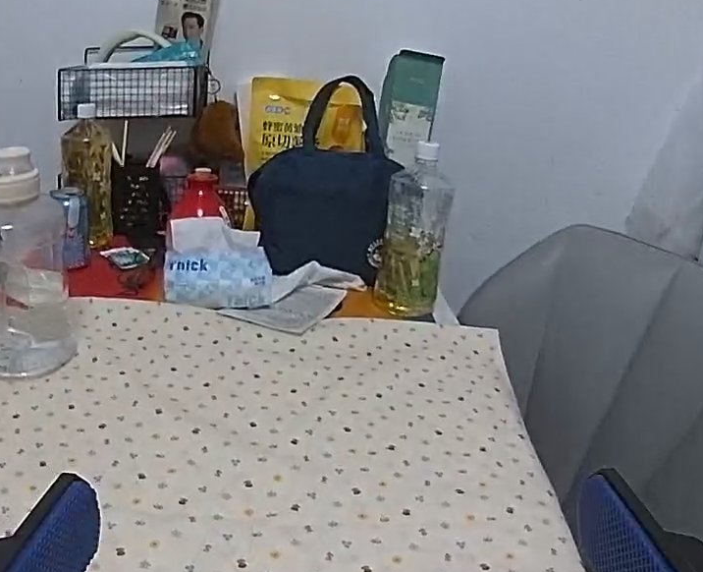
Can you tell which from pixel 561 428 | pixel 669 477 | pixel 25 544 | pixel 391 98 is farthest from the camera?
pixel 391 98

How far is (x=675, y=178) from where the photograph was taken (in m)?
1.204

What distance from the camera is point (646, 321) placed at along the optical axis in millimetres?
734

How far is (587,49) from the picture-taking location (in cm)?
111.4

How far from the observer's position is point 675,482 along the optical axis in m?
0.613

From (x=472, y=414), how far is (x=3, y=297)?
1.605 ft

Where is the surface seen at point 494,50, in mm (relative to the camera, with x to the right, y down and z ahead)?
(282, -464, 1106)

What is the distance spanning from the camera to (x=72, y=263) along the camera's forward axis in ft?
2.698

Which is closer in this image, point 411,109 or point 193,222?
point 193,222

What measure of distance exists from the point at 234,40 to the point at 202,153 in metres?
0.228

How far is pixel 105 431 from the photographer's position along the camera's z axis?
0.500 m

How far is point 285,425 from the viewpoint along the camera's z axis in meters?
0.550

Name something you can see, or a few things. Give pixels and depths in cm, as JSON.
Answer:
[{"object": "dotted table", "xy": [297, 466], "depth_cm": 49.8}]

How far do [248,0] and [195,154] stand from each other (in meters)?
0.312

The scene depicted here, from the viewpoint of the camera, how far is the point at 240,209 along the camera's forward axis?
97.0 cm

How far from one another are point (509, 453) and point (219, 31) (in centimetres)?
90.6

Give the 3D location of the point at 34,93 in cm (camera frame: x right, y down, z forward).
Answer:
(-63.4, -39.3, 105.6)

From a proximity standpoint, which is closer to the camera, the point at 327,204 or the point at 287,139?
the point at 327,204
